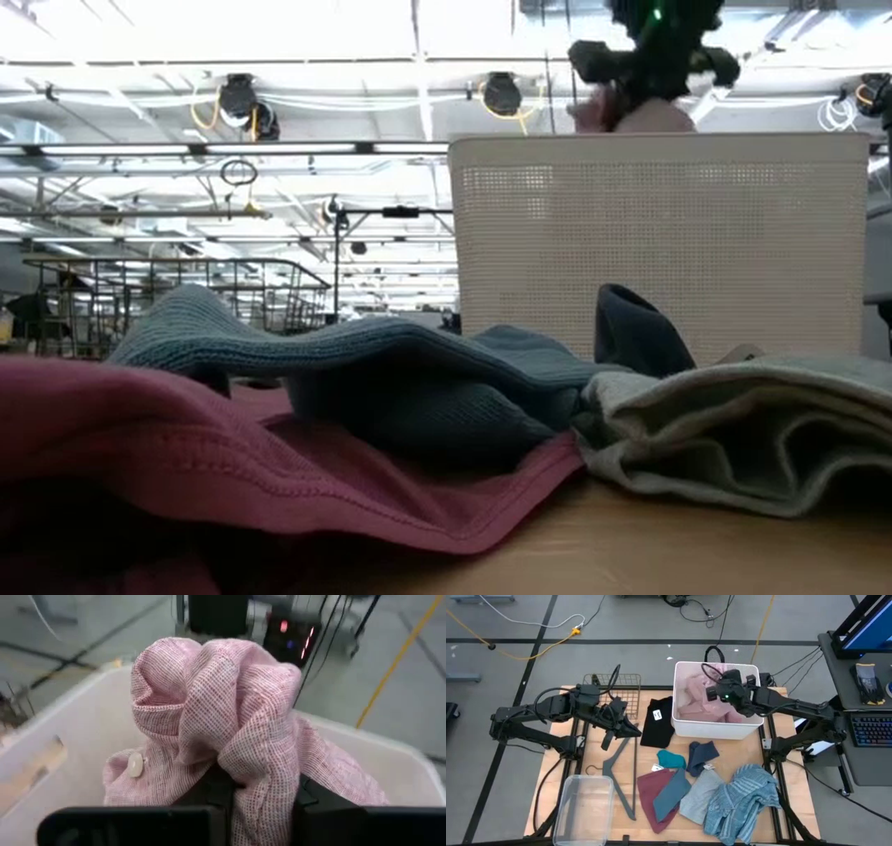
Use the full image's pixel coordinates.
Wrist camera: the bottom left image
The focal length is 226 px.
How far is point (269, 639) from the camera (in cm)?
219.9
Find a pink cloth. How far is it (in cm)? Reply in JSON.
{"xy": [240, 759], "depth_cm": 7.1}
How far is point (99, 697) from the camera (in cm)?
27.6
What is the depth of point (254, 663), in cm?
8.8
